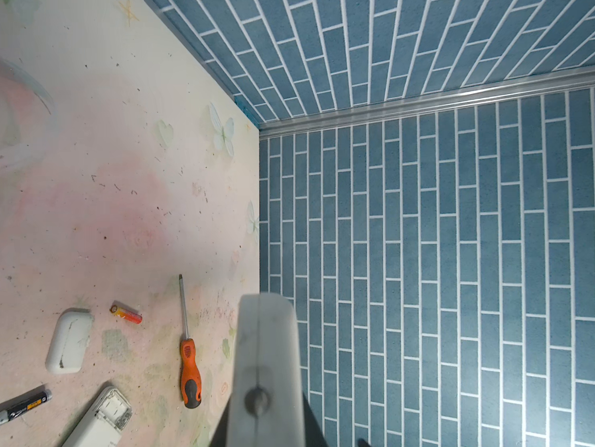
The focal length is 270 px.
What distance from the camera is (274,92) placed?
0.68 metres

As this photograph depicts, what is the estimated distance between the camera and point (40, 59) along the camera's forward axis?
236 mm

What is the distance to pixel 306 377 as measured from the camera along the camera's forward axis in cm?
76.4

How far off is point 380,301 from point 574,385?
16.18 inches

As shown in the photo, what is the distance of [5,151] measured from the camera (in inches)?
7.95

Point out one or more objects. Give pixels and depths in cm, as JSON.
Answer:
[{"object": "screwdriver", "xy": [189, 358], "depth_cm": 39.8}, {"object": "black battery", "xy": [18, 408], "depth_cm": 18.7}, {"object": "orange battery", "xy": [125, 312], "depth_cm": 29.4}, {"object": "small white cover", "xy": [68, 340], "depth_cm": 22.9}]

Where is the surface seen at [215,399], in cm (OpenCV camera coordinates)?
(-16.6, 33.3, 50.2)

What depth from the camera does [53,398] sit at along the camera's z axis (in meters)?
0.22

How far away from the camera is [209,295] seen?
495mm

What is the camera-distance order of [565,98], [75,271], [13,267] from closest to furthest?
[13,267] → [75,271] → [565,98]

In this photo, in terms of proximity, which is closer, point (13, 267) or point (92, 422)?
point (13, 267)

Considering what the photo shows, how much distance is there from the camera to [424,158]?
0.74m

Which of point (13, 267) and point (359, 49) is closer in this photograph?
point (13, 267)

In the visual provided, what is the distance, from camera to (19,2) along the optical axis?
224 mm

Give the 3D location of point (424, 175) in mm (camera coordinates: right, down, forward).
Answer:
(317, -107, 739)

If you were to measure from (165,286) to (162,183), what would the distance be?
5.69 inches

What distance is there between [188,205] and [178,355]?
22.9cm

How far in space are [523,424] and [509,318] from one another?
22.4 centimetres
